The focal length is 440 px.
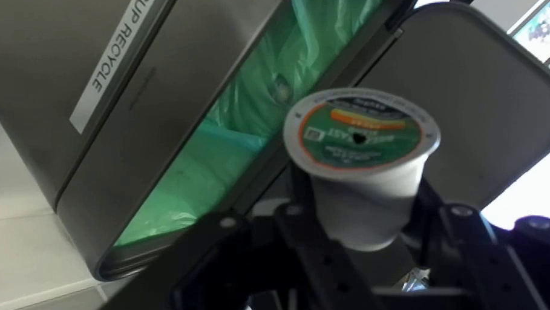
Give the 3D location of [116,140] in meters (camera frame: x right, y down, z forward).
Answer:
(-0.077, -0.007, 0.214)

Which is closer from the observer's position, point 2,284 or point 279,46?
point 279,46

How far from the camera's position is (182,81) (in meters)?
0.19

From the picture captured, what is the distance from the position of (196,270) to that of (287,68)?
202 millimetres

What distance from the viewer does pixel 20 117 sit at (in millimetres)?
259

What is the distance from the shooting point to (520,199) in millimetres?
3470

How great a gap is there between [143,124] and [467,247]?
0.15m

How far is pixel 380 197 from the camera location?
0.461 feet

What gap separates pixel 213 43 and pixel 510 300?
138 mm

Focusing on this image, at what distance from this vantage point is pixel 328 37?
0.27 meters

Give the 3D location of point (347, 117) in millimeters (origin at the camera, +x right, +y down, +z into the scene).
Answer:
(25, -13, 155)

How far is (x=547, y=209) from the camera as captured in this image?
11.050ft

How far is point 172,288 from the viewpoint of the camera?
94 millimetres

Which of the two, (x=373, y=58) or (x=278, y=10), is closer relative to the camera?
(x=278, y=10)

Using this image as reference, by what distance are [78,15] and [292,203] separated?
0.16 meters

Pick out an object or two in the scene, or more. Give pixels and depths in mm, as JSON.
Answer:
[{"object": "recycling bin", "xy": [181, 97], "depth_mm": 191}, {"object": "small white container", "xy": [362, 169], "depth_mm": 135}, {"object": "label", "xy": [132, 29], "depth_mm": 201}]

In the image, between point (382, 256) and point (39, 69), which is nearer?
point (39, 69)

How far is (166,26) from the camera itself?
0.628 ft
